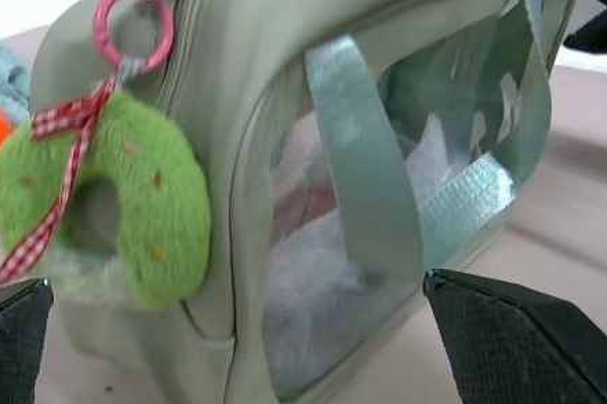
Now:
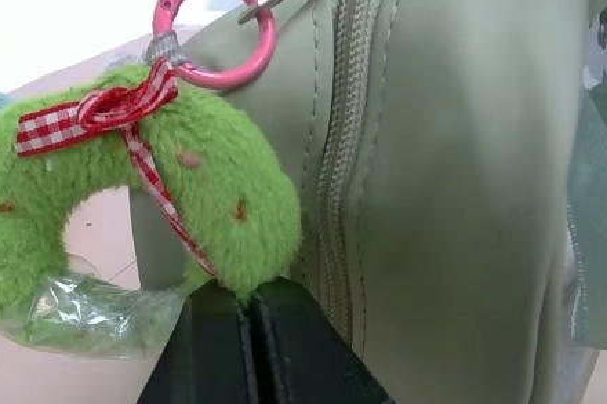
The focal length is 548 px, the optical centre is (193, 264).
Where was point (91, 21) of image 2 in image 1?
out of view
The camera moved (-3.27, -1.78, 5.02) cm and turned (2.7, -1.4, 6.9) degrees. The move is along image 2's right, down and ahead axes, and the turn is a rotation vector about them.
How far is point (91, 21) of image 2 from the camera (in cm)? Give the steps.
In image 1: out of view, so can't triangulate
Estimated depth ≈ 70.9 cm
